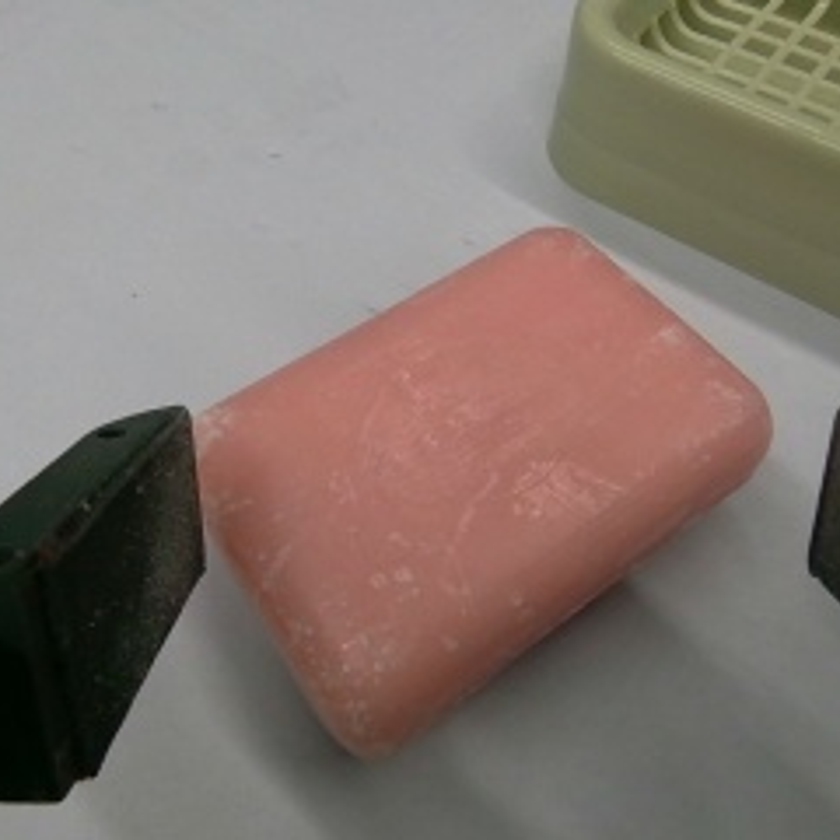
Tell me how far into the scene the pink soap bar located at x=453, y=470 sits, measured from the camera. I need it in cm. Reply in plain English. Along the camera's viewing axis, the pink soap bar located at x=453, y=470 is 10.3cm out.
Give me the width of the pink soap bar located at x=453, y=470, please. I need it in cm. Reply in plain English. The true width of the pink soap bar located at x=453, y=470 is 5.1cm.
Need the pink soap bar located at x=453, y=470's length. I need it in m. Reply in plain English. Measured end to end, the pink soap bar located at x=453, y=470 is approximately 0.073m.
